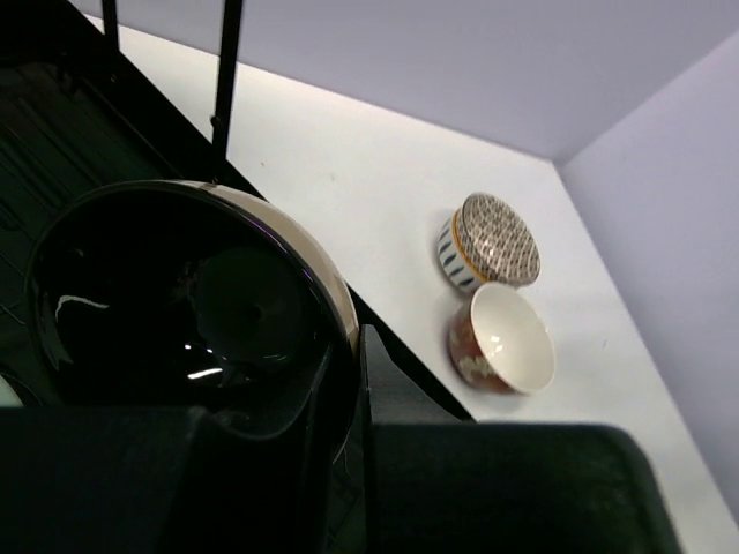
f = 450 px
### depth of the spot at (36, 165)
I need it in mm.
301

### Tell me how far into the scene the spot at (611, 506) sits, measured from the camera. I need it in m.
0.030

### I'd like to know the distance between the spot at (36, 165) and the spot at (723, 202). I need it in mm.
846

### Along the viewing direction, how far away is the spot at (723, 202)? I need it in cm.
67.3

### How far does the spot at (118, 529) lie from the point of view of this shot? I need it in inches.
1.2

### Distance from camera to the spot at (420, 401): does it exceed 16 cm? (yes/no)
No

